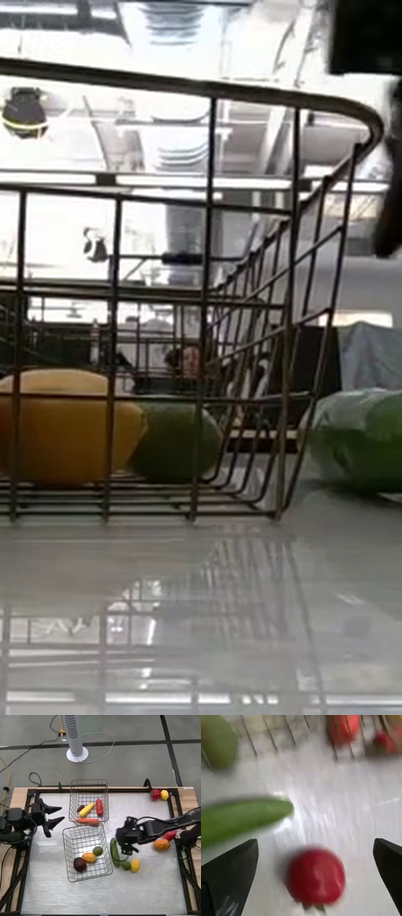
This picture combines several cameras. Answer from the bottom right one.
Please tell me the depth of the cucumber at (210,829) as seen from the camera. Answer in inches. Its depth is about 6.9 inches.
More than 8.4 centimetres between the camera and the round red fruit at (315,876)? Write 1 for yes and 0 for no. 1
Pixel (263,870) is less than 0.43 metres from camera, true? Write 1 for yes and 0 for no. 1
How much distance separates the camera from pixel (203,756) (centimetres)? Roughly 22.2 centimetres from the viewpoint.
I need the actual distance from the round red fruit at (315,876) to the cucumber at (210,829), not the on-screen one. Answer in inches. Close to 4.5 inches.
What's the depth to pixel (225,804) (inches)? Close to 7.5 inches.
